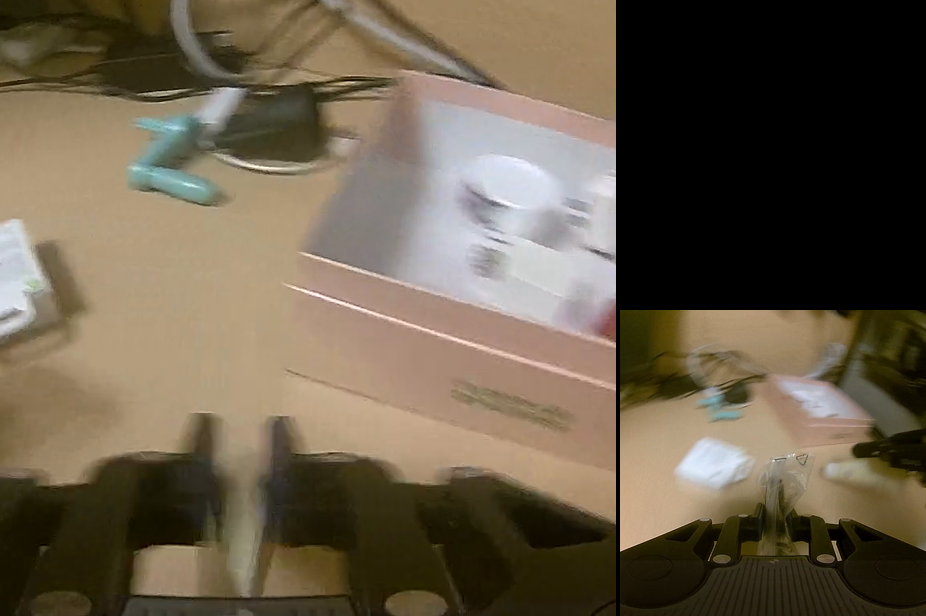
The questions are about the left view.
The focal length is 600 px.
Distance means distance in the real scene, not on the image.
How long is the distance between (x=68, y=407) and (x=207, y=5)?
1.329 feet

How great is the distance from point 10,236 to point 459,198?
27.5cm

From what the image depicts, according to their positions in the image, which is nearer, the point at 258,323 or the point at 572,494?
the point at 572,494

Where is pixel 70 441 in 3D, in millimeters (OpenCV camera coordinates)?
(-102, 59, 247)

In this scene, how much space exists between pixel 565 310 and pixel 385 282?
0.13 meters

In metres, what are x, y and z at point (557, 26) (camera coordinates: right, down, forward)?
(0.196, -0.210, 0.400)

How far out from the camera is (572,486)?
24.3 cm

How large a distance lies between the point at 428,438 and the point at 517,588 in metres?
0.20

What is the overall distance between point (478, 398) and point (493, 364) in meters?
0.02

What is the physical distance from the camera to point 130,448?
247 millimetres

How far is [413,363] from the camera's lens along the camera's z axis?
0.813ft

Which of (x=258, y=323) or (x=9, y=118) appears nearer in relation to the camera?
(x=258, y=323)

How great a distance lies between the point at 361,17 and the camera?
44.4cm

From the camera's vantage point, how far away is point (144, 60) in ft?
1.53

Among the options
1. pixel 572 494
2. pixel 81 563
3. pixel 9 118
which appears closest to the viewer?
pixel 81 563

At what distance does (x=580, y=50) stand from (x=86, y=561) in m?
0.47

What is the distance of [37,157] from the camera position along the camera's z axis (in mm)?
408

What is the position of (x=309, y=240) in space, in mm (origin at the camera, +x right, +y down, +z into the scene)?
(1, -26, 240)

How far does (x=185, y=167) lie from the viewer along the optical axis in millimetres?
399

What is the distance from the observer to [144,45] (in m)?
0.48

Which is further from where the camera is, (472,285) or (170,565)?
(472,285)

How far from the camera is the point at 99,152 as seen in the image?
41.3 centimetres

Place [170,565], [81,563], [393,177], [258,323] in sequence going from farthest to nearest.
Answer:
[393,177] > [258,323] > [170,565] > [81,563]
